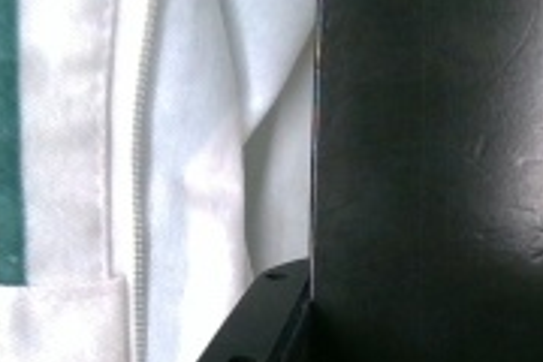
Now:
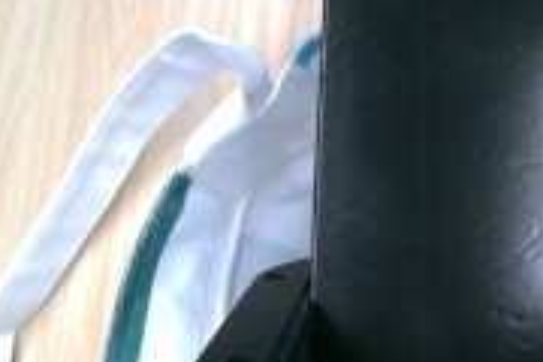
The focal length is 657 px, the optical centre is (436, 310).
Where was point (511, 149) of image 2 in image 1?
moved
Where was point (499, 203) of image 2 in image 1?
moved
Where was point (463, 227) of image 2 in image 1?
moved
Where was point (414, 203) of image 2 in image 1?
moved
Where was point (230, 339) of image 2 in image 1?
on the gripper
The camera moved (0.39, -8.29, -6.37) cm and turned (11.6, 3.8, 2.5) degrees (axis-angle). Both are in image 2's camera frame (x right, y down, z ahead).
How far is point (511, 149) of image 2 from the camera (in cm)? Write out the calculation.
In image 1: it moved, so can't triangulate
Depth by eye ≈ 8.8 cm
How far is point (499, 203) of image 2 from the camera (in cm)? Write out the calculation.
In image 1: it moved, so can't triangulate
Depth by eye ≈ 8.7 cm
